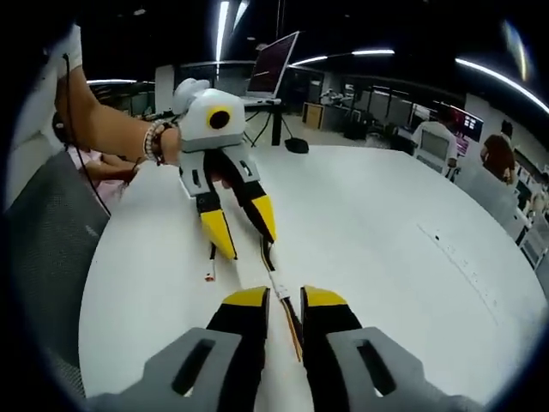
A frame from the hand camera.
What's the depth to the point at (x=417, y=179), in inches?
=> Approx. 19.3 in
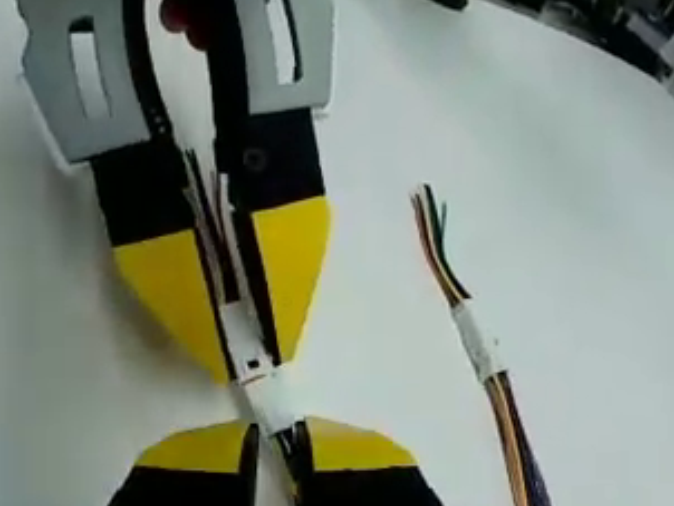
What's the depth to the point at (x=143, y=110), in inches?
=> Approx. 3.9 in
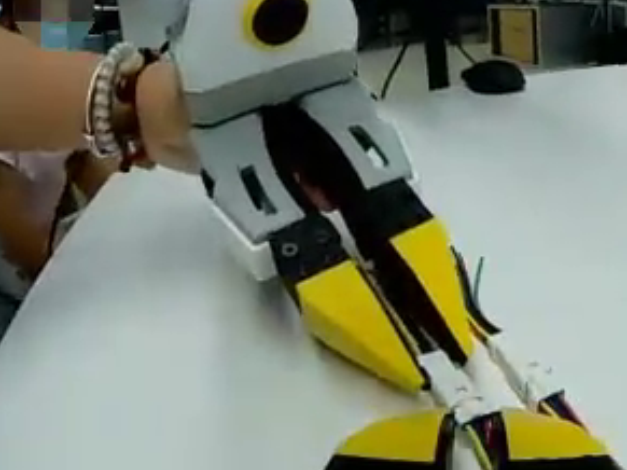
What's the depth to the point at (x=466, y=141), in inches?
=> Approx. 14.1 in
